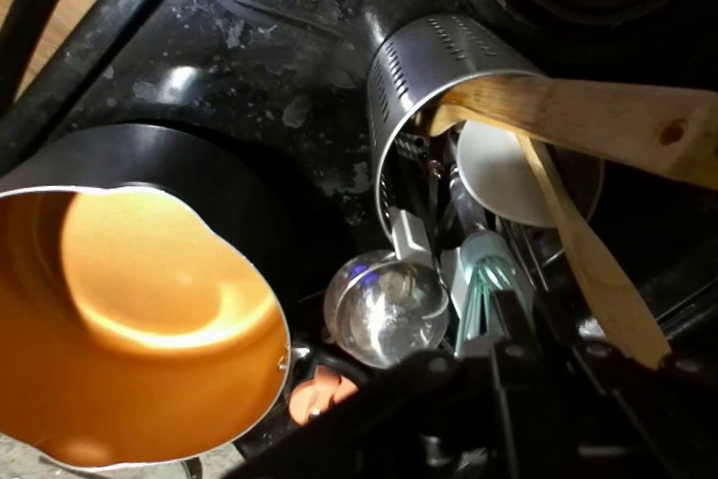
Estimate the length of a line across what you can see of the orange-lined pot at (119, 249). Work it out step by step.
Actual size ≈ 24.3 cm
Edges: (120, 125), (120, 463)
Apparent size = 463 - 125 = 338 px
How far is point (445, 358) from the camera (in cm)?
12.2
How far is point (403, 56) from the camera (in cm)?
31.8
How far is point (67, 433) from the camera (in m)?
0.397
